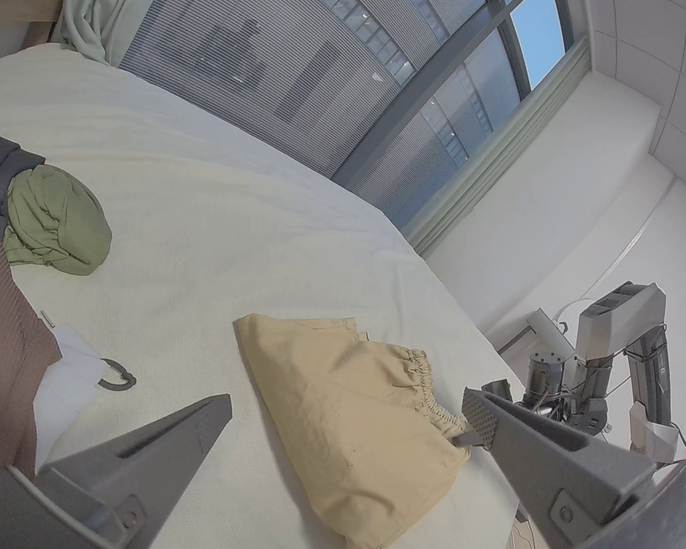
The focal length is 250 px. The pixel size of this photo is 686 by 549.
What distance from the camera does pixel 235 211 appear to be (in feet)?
1.35

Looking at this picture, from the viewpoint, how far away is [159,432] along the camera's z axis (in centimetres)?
5.1

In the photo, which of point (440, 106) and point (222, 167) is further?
point (440, 106)

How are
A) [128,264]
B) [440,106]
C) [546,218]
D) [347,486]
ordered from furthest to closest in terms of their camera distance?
[546,218], [440,106], [128,264], [347,486]

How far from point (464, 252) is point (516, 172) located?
0.85 metres

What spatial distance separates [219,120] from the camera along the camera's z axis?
80.1 cm

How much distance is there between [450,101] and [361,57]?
68.5cm

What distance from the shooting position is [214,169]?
1.532ft

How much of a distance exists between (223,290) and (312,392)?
0.16m

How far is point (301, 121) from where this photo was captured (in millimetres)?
1175

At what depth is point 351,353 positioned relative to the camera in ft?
1.00

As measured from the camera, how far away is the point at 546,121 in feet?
5.13

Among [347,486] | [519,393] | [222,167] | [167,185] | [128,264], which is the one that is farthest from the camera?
[519,393]

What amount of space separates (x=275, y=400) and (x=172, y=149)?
50.0 centimetres

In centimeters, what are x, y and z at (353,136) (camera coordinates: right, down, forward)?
(6.7, -83.8, 138.3)

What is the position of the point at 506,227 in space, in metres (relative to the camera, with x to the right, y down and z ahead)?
(1.397, -0.402, 1.869)

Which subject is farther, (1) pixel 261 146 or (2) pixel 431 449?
(1) pixel 261 146

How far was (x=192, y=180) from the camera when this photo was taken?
382 mm

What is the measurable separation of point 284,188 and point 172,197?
39.7 centimetres

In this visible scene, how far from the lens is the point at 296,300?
35.3 centimetres

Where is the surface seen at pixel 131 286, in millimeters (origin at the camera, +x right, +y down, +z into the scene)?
(-204, 11, 193)

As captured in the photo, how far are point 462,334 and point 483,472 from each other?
1.720 ft

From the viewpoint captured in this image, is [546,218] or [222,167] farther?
[546,218]
